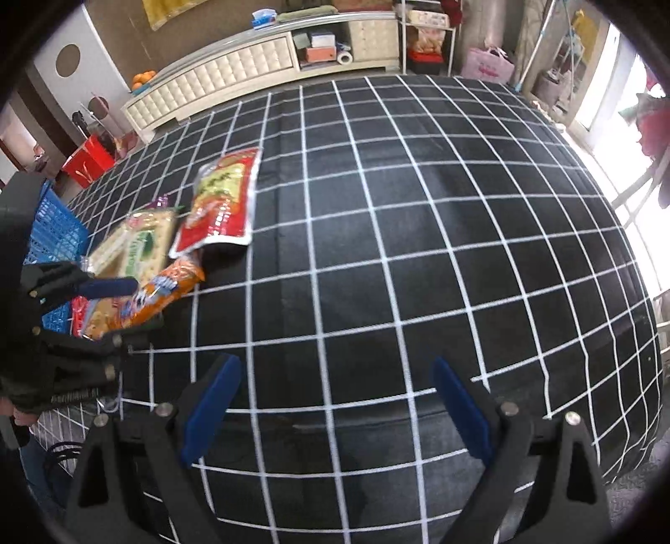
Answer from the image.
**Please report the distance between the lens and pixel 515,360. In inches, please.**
Approx. 5.3 in

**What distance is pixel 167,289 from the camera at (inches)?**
Approx. 6.5 in

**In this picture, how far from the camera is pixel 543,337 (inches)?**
Approx. 5.4 in

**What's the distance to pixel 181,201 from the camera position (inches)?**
Approx. 9.2 in

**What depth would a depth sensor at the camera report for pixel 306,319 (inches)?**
Approx. 6.6 in

